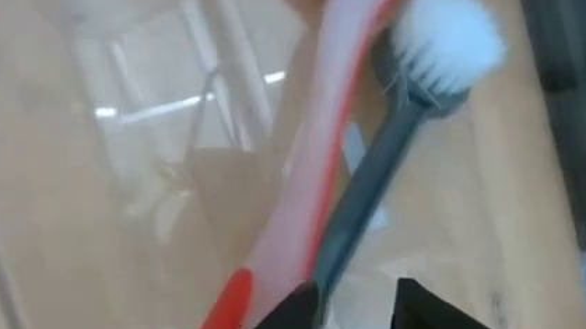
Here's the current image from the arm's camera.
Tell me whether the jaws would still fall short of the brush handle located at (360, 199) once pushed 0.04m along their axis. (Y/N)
Y

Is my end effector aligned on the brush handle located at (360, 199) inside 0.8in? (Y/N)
Y

